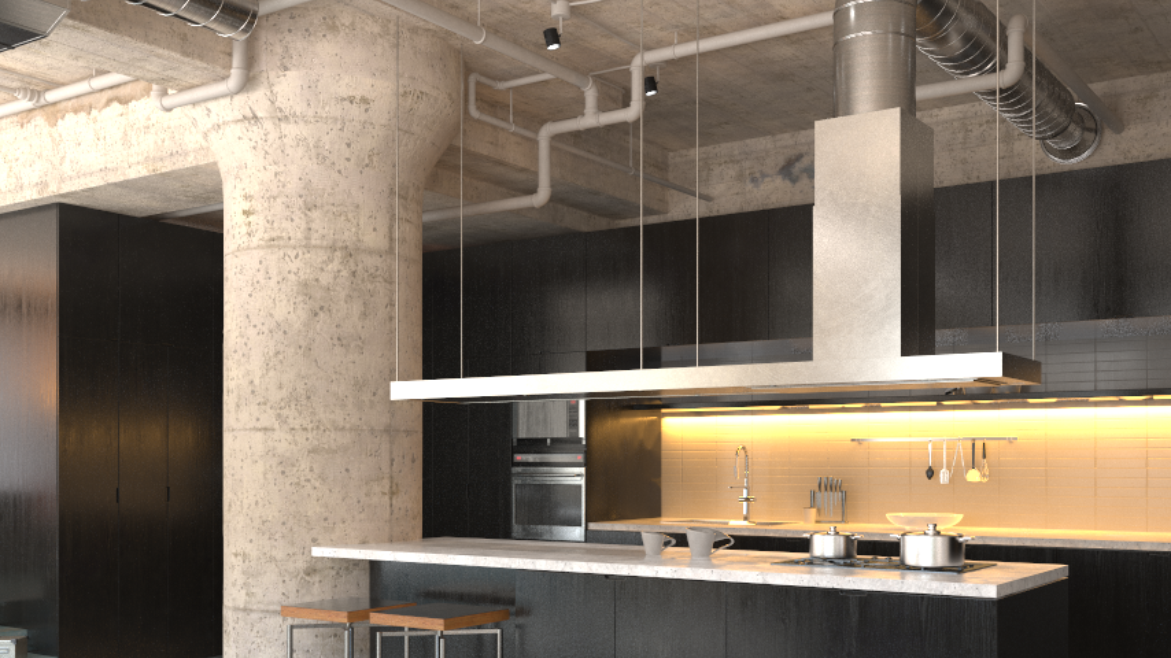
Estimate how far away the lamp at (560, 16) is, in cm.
637.0
